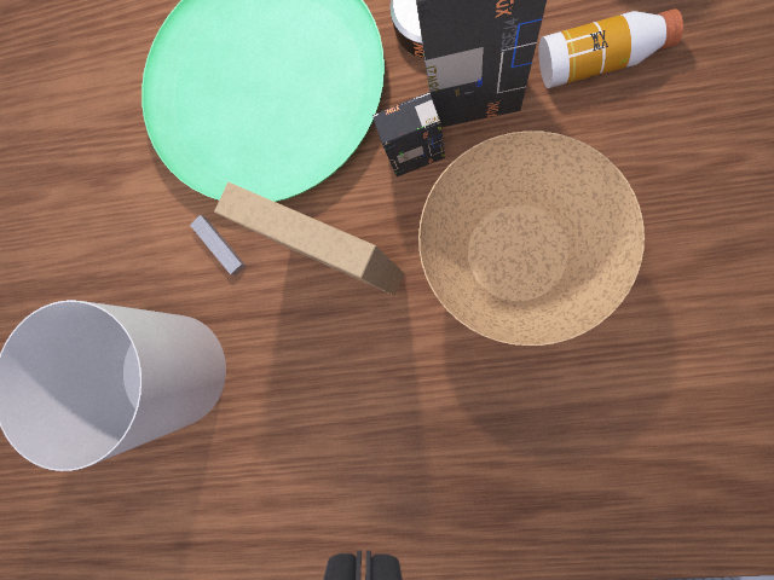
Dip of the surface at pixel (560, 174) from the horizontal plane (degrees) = 62
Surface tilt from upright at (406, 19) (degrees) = 89
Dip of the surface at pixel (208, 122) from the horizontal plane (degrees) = 0
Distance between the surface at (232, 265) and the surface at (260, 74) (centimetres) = 20.8
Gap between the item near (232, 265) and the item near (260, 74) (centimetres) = 2.3
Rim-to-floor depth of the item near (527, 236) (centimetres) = 7.7
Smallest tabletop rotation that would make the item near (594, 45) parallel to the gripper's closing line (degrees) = 13
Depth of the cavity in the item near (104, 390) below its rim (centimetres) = 13.6
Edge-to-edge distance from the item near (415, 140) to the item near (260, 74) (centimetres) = 2.0
